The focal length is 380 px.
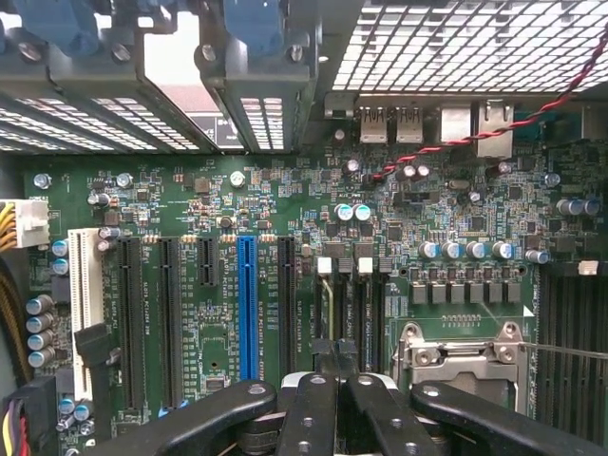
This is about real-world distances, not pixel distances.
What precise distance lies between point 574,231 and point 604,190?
0.029m

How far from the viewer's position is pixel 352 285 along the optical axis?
7.85 inches

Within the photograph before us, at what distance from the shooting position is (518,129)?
0.193 metres

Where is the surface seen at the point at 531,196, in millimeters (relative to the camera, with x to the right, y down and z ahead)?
(126, -20, 204)

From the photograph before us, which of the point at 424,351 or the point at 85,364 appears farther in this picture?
the point at 424,351

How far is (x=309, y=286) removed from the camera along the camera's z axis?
20.1 centimetres

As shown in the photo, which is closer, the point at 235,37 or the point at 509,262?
the point at 235,37

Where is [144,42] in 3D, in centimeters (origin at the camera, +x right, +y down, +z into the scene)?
(-3.7, -4.5, 8.8)

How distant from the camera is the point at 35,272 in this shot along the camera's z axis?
0.639 ft

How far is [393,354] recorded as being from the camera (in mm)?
205

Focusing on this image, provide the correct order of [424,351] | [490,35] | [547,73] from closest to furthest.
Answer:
[490,35]
[547,73]
[424,351]

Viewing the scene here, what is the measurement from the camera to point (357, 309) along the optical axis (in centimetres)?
20.1

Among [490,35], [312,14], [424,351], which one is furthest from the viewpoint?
[424,351]

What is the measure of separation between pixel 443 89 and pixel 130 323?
7.33 inches

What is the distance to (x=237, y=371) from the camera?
202 mm

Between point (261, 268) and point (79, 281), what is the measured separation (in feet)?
0.295

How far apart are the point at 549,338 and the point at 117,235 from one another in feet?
0.789

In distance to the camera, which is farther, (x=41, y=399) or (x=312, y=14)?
(x=41, y=399)

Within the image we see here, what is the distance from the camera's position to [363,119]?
0.182 meters

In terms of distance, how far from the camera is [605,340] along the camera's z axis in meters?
0.209

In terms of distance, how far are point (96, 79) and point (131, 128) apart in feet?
0.168

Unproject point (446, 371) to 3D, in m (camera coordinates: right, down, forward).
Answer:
(0.078, 0.075, 0.201)

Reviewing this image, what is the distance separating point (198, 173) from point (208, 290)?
6.2 centimetres
